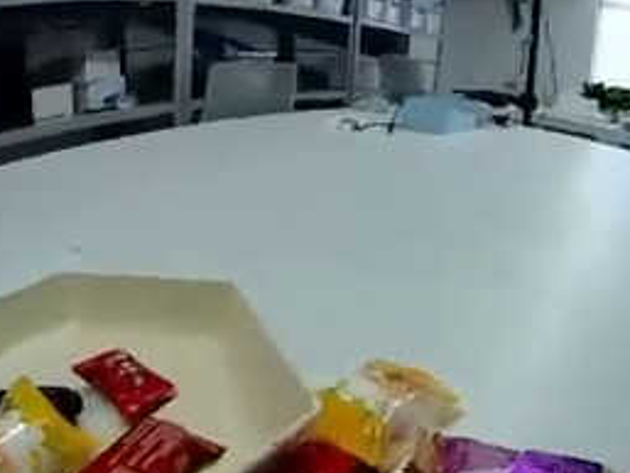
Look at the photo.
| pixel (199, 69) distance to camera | 302.9 cm |
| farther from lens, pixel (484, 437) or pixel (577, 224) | Pixel (577, 224) |
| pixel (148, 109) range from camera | 225.2 cm |
